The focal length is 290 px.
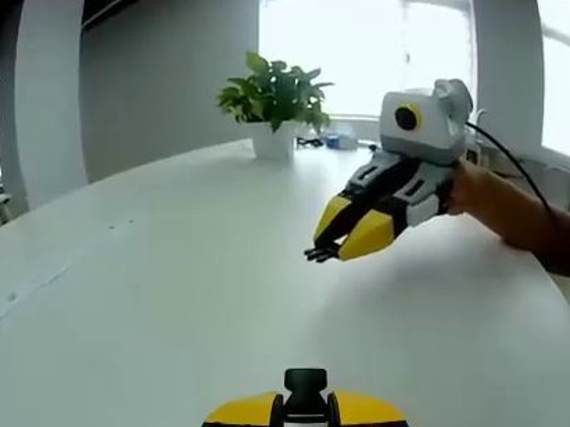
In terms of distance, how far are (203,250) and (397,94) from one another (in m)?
0.26

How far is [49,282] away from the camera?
0.872ft

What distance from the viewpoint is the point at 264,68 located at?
0.91 meters

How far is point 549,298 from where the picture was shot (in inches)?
7.81

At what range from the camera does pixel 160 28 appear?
2.28 meters

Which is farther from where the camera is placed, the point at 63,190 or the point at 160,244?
the point at 63,190

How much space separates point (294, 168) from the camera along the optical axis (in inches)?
30.65

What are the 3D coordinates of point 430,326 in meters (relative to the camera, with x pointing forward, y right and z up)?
(0.190, 0.110, -0.082)

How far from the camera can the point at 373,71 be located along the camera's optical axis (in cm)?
206.3

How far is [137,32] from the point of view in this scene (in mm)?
2342

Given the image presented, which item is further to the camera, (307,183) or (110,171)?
(110,171)

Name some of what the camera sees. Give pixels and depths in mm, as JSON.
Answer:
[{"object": "potted plant", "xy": [276, 97], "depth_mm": 828}, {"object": "buckle", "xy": [305, 390], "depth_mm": 115}, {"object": "white table", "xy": [118, 325], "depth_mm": 202}]

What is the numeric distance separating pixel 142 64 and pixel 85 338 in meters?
3.07

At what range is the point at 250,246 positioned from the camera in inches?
13.16

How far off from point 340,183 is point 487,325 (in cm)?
46.1

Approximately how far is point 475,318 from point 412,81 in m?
2.27

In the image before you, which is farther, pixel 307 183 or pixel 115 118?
pixel 115 118

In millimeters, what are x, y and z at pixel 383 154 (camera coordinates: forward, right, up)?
(286, 99, 62)
